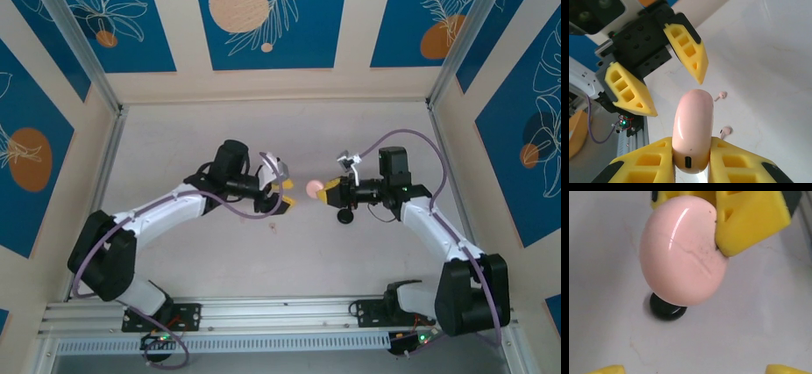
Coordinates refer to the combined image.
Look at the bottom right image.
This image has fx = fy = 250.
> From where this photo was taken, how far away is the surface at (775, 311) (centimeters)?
Approximately 35.5 cm.
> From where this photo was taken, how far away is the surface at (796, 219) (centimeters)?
Approximately 51.4 cm.
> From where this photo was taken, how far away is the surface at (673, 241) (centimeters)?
Approximately 9.8 cm.
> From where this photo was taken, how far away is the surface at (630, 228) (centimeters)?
Approximately 43.5 cm.
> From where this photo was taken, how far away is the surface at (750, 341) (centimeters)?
Approximately 31.9 cm.
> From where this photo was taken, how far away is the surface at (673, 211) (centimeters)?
Approximately 10.1 cm.
